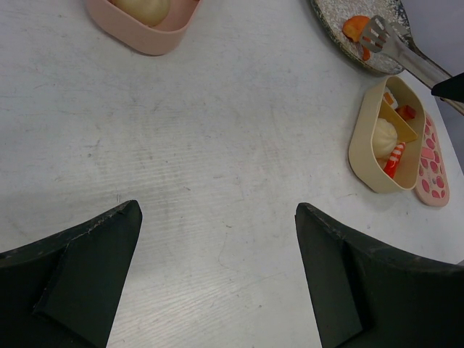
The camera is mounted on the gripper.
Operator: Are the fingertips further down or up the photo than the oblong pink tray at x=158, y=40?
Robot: Down.
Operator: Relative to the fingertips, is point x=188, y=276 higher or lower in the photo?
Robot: Lower.
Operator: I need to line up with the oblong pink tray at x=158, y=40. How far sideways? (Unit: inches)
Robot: 2.4 in left.
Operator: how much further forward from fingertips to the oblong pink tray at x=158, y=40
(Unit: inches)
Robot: 7.6 in.
